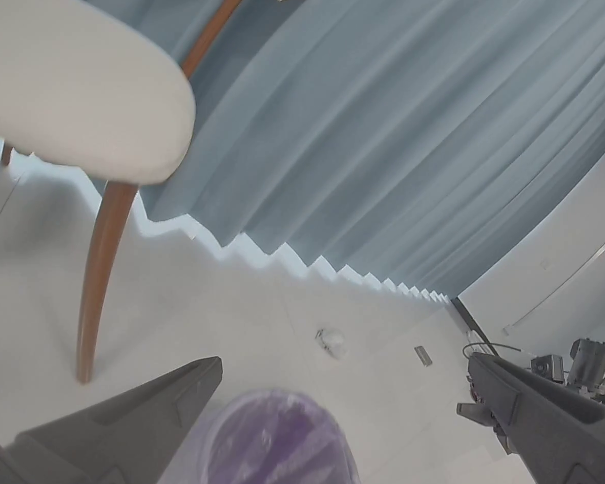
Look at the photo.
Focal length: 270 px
estimated depth of point [189, 5] - 0.40m
range offset point [554, 274] behind point [408, 240] - 0.57m
depth difference (point [410, 268] farther than point [366, 17]) - 1.05m
measured distance point [550, 227] to point [410, 268] - 1.78m
range to point [160, 296] - 0.59m
camera range to point [550, 227] - 1.90m
